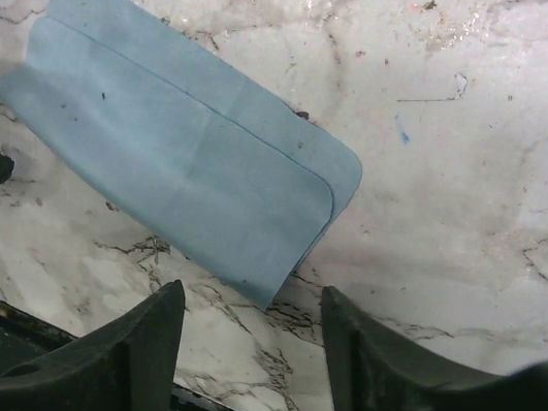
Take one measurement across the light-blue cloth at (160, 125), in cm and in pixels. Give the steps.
Real size ~ 14.4 cm
Edges: (31, 33), (318, 237)
Size in the image = sqrt((318 - 31)**2 + (237 - 33)**2) = 352 px
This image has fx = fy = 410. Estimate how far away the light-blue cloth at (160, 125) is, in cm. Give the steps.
Depth = focal length * real size / size in the image = 410 * 14.4 / 352 = 16.8 cm
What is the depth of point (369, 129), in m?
0.137
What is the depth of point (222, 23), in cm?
14.0
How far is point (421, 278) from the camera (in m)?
0.148
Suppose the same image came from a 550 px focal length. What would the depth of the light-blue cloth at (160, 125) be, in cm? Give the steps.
Depth = focal length * real size / size in the image = 550 * 14.4 / 352 = 22.5 cm
